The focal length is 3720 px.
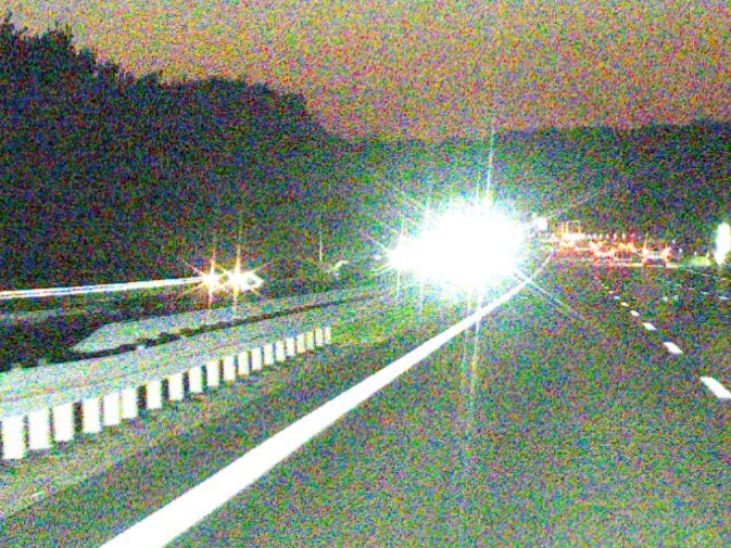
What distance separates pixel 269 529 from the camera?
2085cm

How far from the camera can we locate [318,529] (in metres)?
20.4

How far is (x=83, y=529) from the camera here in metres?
20.4

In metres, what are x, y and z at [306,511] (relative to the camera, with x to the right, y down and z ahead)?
(-0.34, 1.37, 21.57)

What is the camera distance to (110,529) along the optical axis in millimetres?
20418

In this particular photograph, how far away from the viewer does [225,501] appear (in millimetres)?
22590

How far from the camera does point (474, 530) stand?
20229 millimetres

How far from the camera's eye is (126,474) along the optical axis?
990 inches

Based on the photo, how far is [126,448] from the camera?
28.4 metres

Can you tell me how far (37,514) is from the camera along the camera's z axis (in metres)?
21.6
